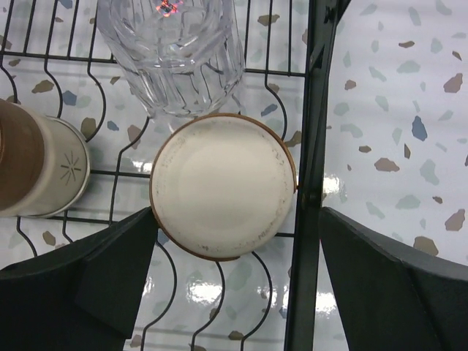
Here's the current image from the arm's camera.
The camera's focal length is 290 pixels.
1. Say how far the tool tip is from the dish rack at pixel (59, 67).
8.7 inches
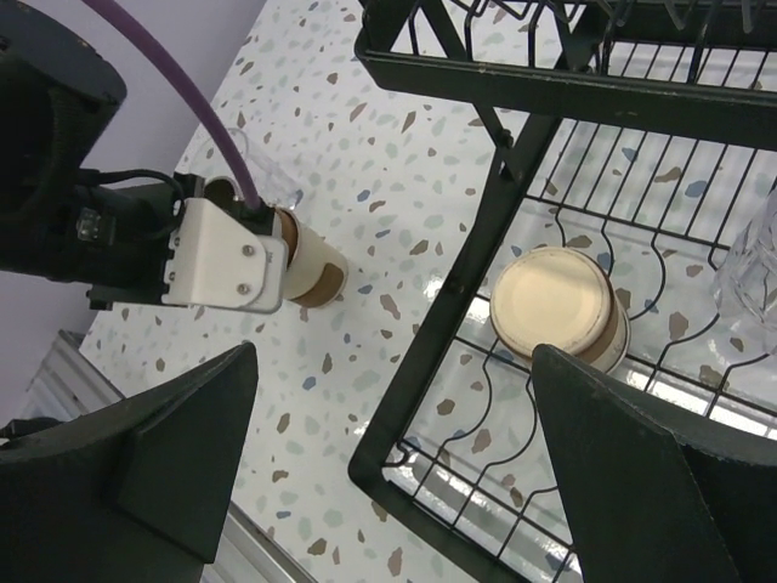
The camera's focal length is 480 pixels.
2. Say how far the tool tip is from the dish rack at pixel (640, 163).
12.5 inches
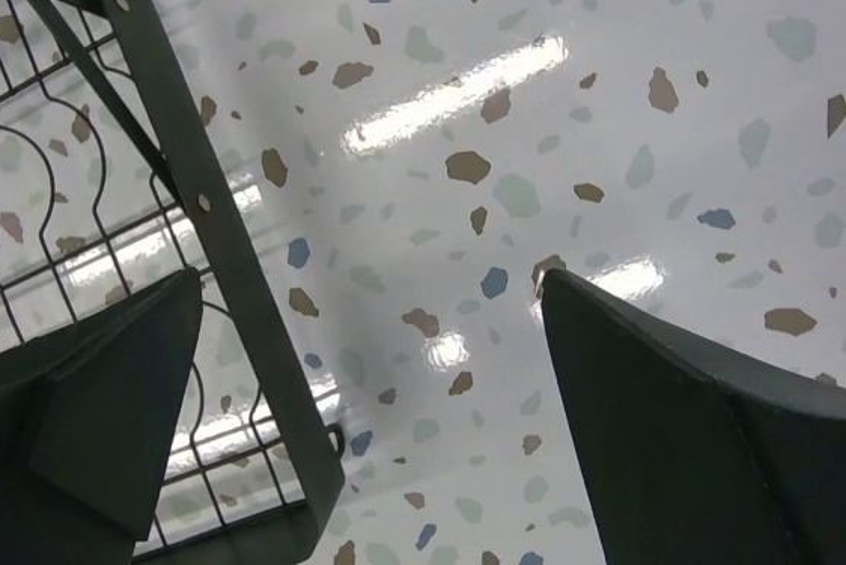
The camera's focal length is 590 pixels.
3. Say how far the tool tip is from the dish rack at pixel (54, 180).
10.0 inches
